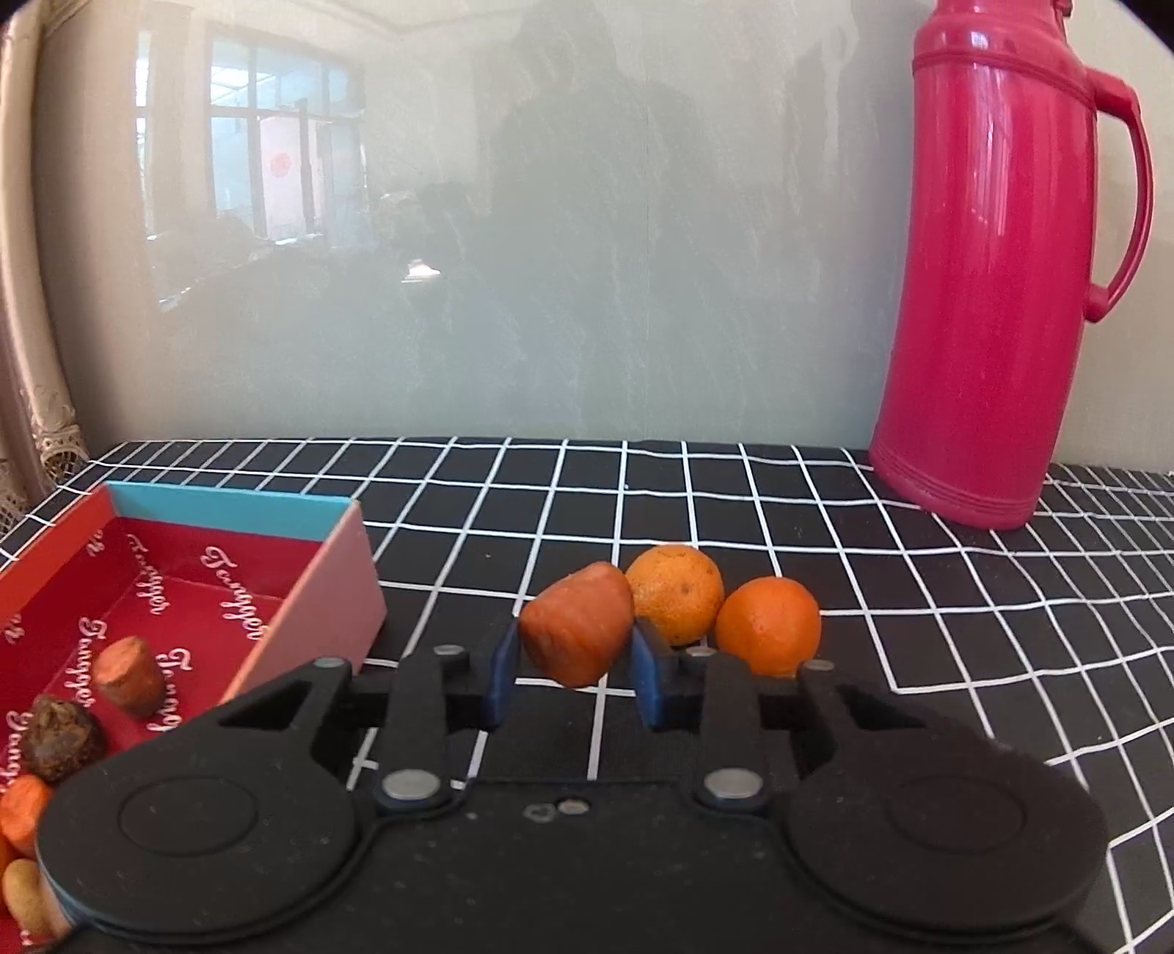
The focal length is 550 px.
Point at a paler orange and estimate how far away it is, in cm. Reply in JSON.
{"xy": [676, 591], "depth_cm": 19.0}
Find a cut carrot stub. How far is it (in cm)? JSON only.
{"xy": [131, 674], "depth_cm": 14.6}
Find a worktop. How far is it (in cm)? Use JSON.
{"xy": [734, 506], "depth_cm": 29.1}
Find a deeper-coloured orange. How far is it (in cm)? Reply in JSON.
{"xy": [767, 624], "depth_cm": 17.3}
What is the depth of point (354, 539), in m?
0.19
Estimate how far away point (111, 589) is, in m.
0.21
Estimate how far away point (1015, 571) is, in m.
0.23
